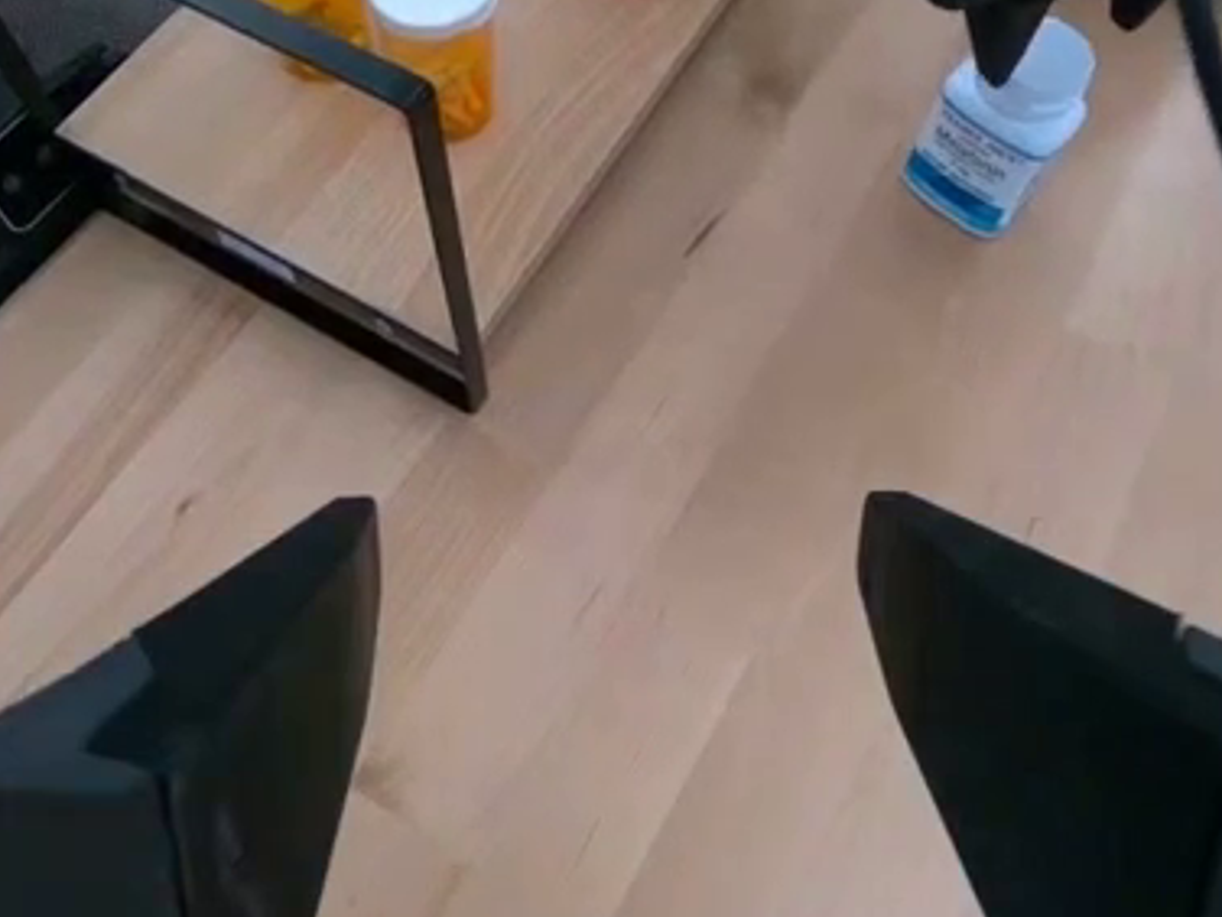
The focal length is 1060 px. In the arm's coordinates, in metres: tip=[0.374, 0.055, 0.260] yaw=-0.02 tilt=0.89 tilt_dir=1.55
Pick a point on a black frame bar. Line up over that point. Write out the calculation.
Black frame bar: at (437, 369)
Spot straight below the gripper: (580, 839)
Gap right in the image ≈ -0.053 m
Gap up in the image ≈ 0.166 m
Image right, in the arm's axes = (cos(yaw), sin(yaw)) = (cos(-0.02), sin(-0.02)) = (1.000, -0.020)
Image up, in the arm's axes = (-sin(yaw), cos(yaw)) = (0.020, 1.000)
Move = gap right × image right + gap up × image up = -0.053 × (1.000, -0.020) + 0.166 × (0.020, 1.000) = (-0.050, 0.167) m
New position = tip + move = (0.374, 0.055) + (-0.050, 0.167) = (0.324, 0.222) m
Distance to move = √((-0.050)² + 0.167²) = 0.174 m
Lined up to begin with (within 0.02 m)? 0.174 ≥ 0.02, so no
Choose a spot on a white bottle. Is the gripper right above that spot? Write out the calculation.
White bottle: at (1002, 131)
Spot straight below the gripper: (580, 839)
Gap right in the image ≈ 0.163 m
Gap up in the image ≈ 0.238 m
Image right, in the arm's axes = (cos(yaw), sin(yaw)) = (cos(-0.02), sin(-0.02)) = (1.000, -0.020)
Image up, in the arm's axes = (-sin(yaw), cos(yaw)) = (0.020, 1.000)
Move = gap right × image right + gap up × image up = 0.163 × (1.000, -0.020) + 0.238 × (0.020, 1.000) = (0.168, 0.235) m
New position = tip + move = (0.374, 0.055) + (0.168, 0.235) = (0.542, 0.290) m
Distance to move = √(0.168² + 0.235²) = 0.289 m
Lined up (within 0.02 m)? 0.289 ≥ 0.02, so no
